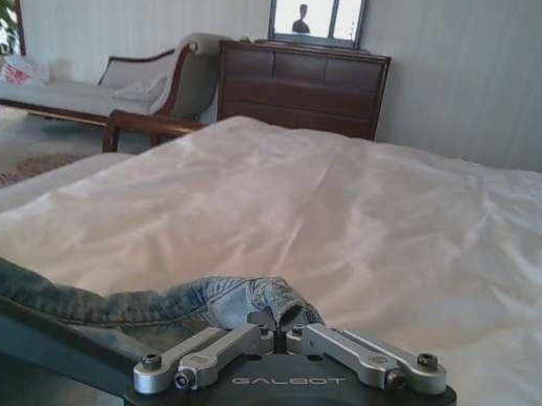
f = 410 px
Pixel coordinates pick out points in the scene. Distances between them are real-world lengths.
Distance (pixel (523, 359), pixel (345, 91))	2.6 meters.
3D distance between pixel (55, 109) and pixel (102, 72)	0.8 meters.
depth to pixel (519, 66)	2.9 meters.
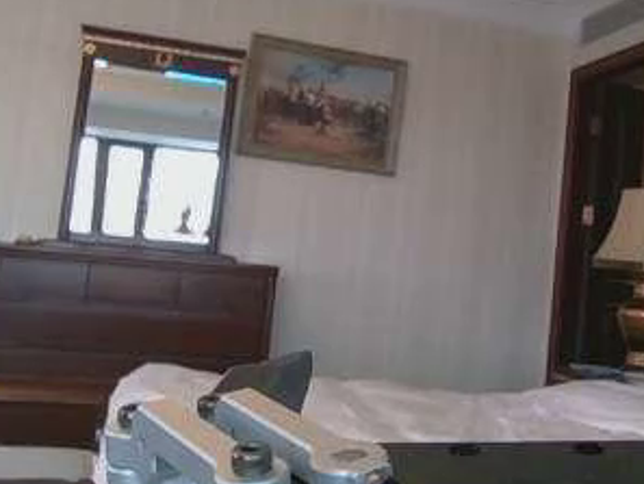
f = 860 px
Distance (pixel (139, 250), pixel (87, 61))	0.9 meters.
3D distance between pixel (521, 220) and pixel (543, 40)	1.0 meters.
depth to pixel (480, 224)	4.5 meters.
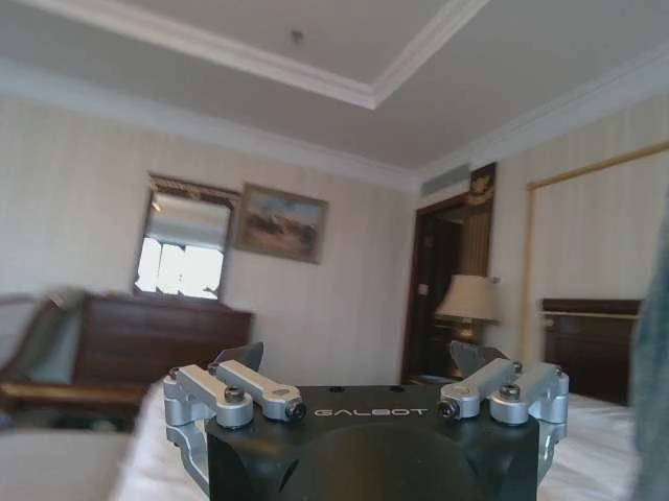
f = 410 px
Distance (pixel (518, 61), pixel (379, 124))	1.2 meters.
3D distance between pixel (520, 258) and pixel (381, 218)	1.6 meters.
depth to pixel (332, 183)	4.0 meters.
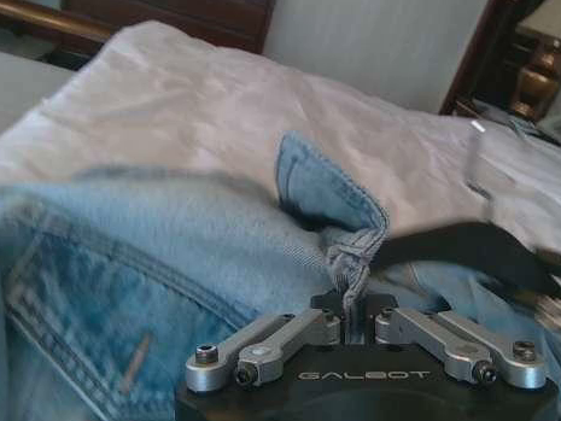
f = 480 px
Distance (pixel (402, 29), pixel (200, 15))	1.5 meters.
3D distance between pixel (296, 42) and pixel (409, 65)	0.9 meters.
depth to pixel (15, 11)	1.4 meters.
